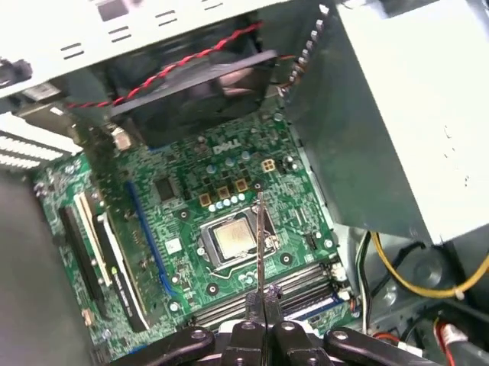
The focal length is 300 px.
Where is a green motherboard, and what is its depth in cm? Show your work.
Position in the image: (173, 205)
Opposite edges: (58, 247), (322, 211)
Span in the image = sqrt((322 - 58)^2 + (247 - 211)^2) = 266 px
Real span ≈ 25.1 cm
Distance = focal length * real span / span in the image = 300 * 25.1 / 266 = 28.3 cm
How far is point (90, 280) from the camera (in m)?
0.272
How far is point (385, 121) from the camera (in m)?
0.155
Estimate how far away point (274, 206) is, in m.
0.292
